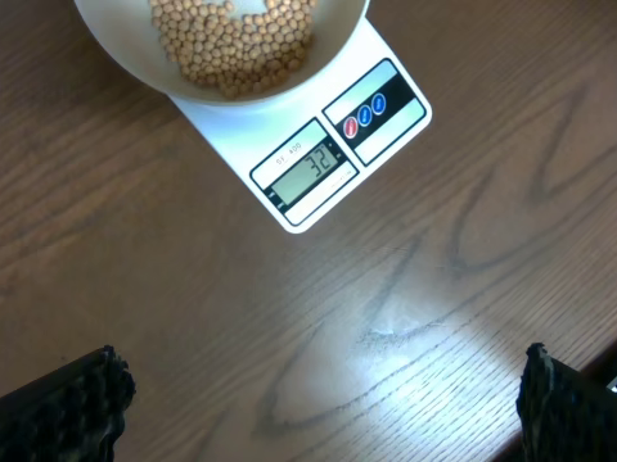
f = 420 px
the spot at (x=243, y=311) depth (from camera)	33.8 centimeters
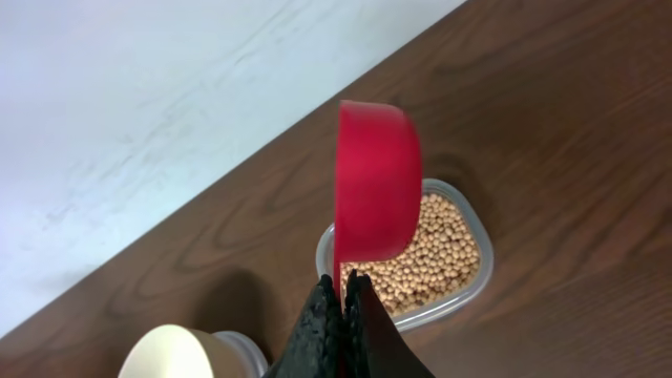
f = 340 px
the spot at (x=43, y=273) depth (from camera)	62.7 centimeters
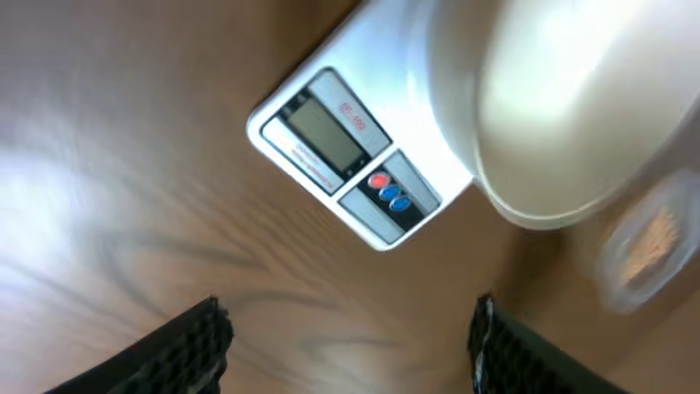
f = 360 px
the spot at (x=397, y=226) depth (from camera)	27.3 centimeters
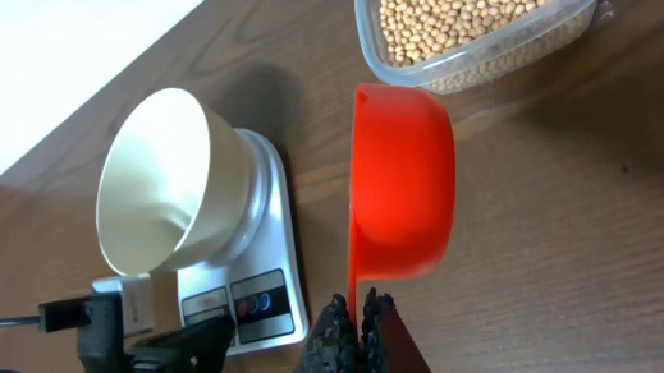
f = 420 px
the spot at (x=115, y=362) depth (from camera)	28.1 centimeters
